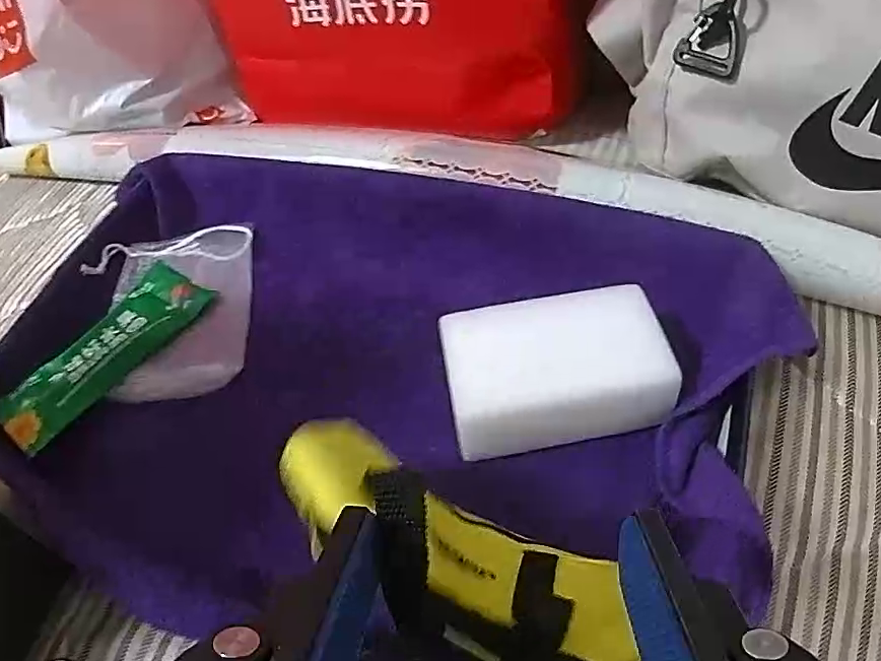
Could you tell me how far apart the grey Nike bag at (817, 55) and the sponge at (568, 367) really are? Report lengths in centimeters. Number only.

18.5

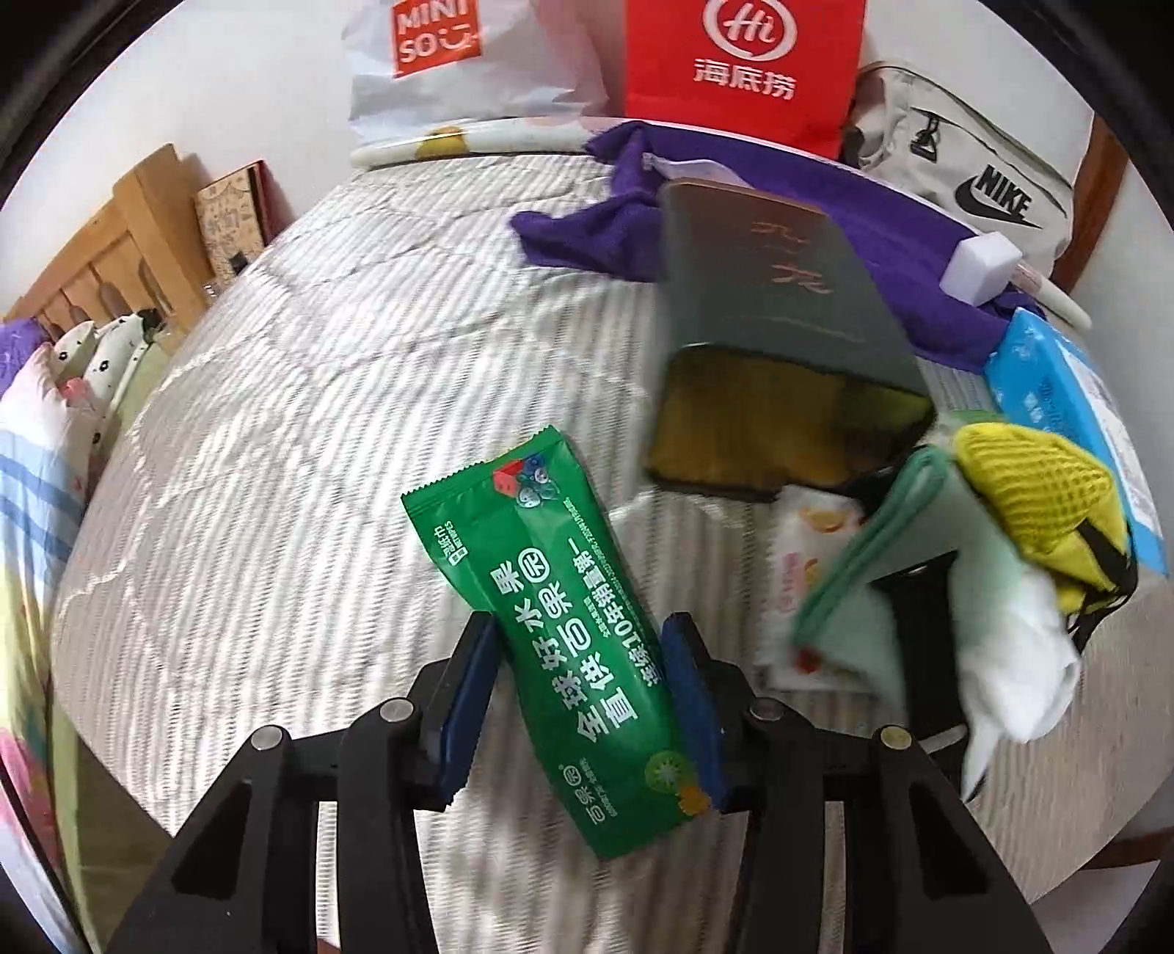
Could you tell me how far apart the green wipes packet at (515, 528) and the dark box at (789, 376) really are? Report lengths in centimeters. Number only.

8.2

